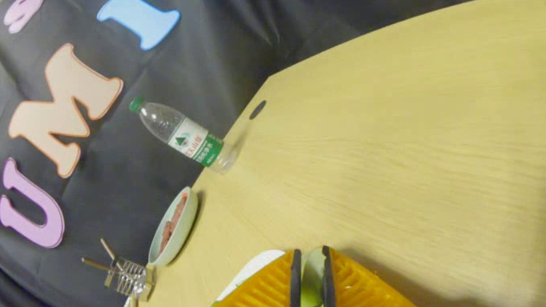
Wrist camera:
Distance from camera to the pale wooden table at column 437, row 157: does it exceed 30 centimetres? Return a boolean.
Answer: False
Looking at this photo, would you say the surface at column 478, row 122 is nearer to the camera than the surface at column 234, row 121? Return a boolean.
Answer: True
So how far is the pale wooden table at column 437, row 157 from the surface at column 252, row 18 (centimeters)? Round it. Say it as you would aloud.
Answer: Eighty-eight centimetres
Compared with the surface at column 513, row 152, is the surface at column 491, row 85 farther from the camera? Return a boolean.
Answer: True
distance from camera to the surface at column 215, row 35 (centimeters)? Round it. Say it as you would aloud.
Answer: Seventy-seven centimetres
